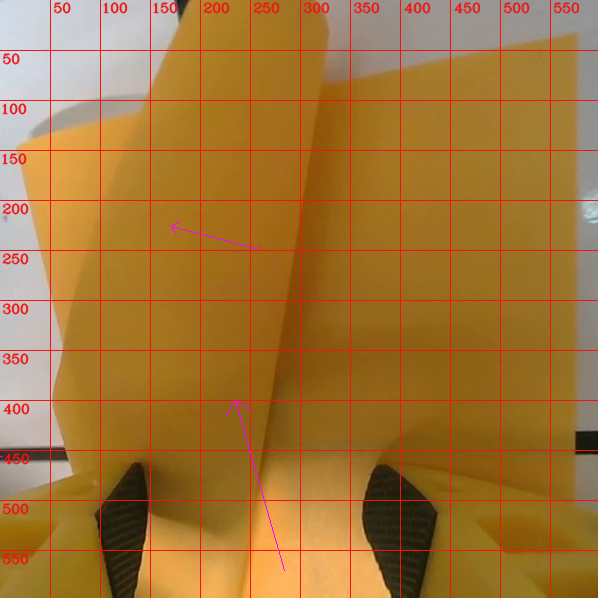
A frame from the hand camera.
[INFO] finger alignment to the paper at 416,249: Right 0.9 inches, then up 1.8 inches.
